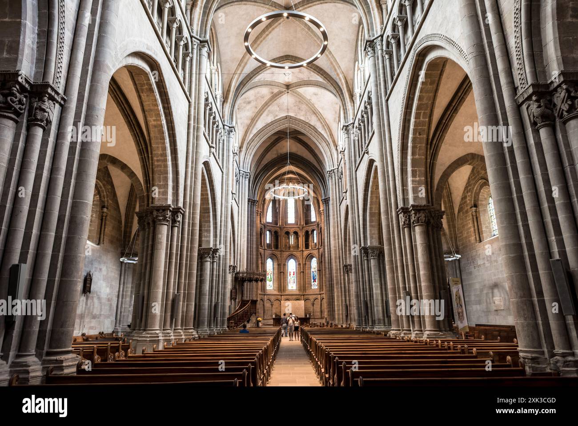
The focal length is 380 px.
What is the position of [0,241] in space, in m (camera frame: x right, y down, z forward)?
(-4.44, 0.44, 5.80)

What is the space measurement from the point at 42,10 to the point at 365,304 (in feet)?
65.5

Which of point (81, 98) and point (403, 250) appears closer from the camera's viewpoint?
point (81, 98)

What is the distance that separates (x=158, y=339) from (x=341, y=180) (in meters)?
22.7

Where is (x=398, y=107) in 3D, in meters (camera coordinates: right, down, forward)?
(4.27, -4.13, 14.70)

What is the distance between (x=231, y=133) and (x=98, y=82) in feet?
61.6

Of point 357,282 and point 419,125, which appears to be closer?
point 419,125

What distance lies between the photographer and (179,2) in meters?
14.5

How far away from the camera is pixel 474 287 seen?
21078mm

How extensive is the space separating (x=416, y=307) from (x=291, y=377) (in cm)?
558

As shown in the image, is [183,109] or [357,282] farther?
[357,282]

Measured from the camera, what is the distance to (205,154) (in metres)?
18.4

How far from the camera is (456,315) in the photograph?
680 inches

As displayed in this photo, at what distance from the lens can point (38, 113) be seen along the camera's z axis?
20.7 feet

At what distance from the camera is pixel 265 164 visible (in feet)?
138

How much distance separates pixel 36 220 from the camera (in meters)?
6.22

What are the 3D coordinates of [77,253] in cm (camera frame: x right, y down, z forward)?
(-376, 72, 671)

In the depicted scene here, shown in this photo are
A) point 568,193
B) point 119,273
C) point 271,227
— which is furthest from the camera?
point 271,227

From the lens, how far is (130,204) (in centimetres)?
2217

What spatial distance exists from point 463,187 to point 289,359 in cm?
1382

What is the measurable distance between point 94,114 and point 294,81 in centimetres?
2447

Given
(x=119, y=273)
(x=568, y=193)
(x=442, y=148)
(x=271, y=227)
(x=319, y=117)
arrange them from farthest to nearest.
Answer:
1. (x=271, y=227)
2. (x=319, y=117)
3. (x=119, y=273)
4. (x=442, y=148)
5. (x=568, y=193)

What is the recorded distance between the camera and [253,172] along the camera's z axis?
3950 cm
